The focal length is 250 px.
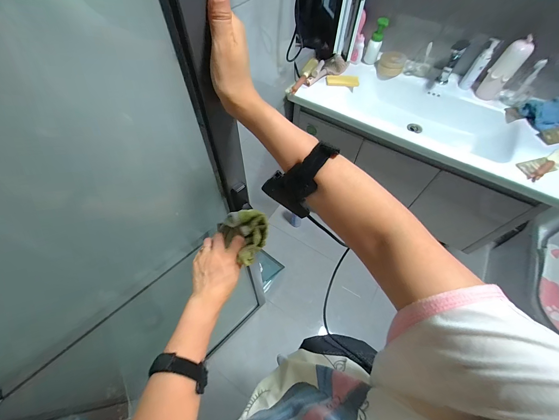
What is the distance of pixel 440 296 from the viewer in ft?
0.635

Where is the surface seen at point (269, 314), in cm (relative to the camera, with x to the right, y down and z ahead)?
(-5.3, 55.1, 129.9)

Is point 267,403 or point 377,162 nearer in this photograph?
point 267,403

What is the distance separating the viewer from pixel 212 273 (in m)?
0.401

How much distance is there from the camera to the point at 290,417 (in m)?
0.322

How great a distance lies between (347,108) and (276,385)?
1.540 metres

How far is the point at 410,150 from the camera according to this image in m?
0.926

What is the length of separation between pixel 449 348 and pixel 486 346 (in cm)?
2.3

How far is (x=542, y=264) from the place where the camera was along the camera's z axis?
1.129m

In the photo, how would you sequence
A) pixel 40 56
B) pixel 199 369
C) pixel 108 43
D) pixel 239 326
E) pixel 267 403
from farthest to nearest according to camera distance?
pixel 239 326 > pixel 108 43 > pixel 40 56 > pixel 267 403 > pixel 199 369

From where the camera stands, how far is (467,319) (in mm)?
180

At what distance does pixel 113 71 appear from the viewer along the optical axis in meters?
0.496

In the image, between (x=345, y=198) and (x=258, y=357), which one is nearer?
(x=345, y=198)

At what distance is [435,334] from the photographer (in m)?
0.191

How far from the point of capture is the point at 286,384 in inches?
15.12

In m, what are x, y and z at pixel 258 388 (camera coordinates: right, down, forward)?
(-0.035, 0.295, 0.407)

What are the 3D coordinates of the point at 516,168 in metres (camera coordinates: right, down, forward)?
(0.780, -0.138, 0.810)

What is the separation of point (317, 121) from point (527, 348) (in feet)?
3.572

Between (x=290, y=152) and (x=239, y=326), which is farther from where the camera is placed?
(x=239, y=326)

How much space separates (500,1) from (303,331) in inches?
59.97

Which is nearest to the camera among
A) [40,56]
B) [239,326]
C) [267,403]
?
[267,403]

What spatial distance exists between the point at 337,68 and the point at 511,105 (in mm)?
686

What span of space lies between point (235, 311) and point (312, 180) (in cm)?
117.5
